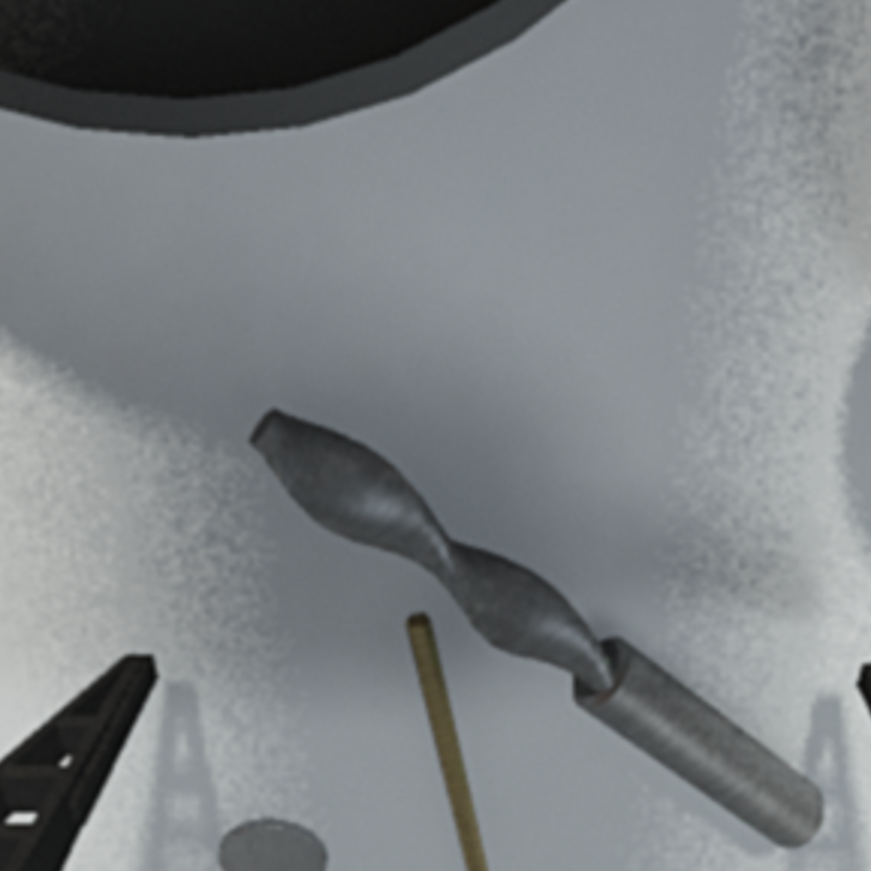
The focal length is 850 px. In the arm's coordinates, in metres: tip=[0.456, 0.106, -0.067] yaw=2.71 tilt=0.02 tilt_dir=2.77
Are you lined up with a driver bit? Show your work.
Driver bit: pixel (450, 764)
Spot straight below the gripper: (505, 619)
Offset right in the picture ≈ -0.009 m
Offset up in the picture ≈ -0.030 m
Picture right, in the arm's axes = (cos(yaw), sin(yaw)) = (cos(2.71), sin(2.71)) = (-0.908, 0.418)
Picture up, in the arm's axes = (-sin(yaw), cos(yaw)) = (-0.418, -0.908)
Move = offset right · picture right + offset up · picture up = -0.009 · (-0.908, 0.418) + (-0.030) · (-0.418, -0.908) = (0.021, 0.023) m
Target = tip + move = (0.456, 0.106) + (0.021, 0.023) = (0.477, 0.129) m
Distance to move = √(0.021² + 0.023²) = 0.031 m
Lined up (within 0.02 m)? 0.031 ≥ 0.02, so no
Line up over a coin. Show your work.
Coin: pixel (272, 857)
Spot straight below the gripper: (505, 619)
Offset right in the picture ≈ -0.045 m
Offset up in the picture ≈ -0.058 m
Picture right, in the arm's axes = (cos(yaw), sin(yaw)) = (cos(2.71), sin(2.71)) = (-0.908, 0.418)
Picture up, in the arm's axes = (-sin(yaw), cos(yaw)) = (-0.418, -0.908)
Move = offset right · picture right + offset up · picture up = -0.045 · (-0.908, 0.418) + (-0.058) · (-0.418, -0.908) = (0.065, 0.034) m
Target = tip + move = (0.456, 0.106) + (0.065, 0.034) = (0.521, 0.140) m
Distance to move = √(0.065² + 0.034²) = 0.073 m
Lined up already (within 0.02 m)? 0.073 ≥ 0.02, so no
